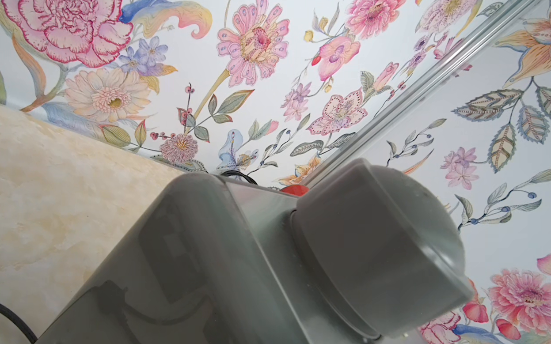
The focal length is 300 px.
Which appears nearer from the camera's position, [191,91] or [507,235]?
[191,91]

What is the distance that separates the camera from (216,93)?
58.7cm

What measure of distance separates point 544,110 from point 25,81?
995mm

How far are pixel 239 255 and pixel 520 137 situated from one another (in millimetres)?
857

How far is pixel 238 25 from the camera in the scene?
517 millimetres

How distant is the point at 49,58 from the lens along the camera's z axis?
1.278 ft

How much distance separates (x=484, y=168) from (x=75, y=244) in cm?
85.2

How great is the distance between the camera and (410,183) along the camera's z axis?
0.477 feet

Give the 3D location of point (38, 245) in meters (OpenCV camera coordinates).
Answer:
(-0.272, 0.079, 0.289)

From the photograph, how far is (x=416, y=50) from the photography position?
0.803 meters

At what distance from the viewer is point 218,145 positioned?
0.690 m

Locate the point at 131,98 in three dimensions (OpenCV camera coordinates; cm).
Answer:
(-25.9, -12.4, 49.8)

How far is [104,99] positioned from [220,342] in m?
0.503

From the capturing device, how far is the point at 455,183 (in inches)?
31.92

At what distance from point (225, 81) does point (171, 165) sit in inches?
8.64

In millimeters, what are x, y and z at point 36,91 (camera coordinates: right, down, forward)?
(-374, -120, 407)

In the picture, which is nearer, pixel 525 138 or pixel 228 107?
pixel 228 107

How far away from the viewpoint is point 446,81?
2.899ft

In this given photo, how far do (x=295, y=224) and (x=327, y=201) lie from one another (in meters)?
0.018

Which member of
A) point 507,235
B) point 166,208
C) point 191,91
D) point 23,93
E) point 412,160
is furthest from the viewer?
point 412,160

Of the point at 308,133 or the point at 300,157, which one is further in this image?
the point at 300,157

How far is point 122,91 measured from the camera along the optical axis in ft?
1.573

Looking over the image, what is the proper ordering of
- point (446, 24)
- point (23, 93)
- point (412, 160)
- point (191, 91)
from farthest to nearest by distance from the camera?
1. point (412, 160)
2. point (446, 24)
3. point (191, 91)
4. point (23, 93)
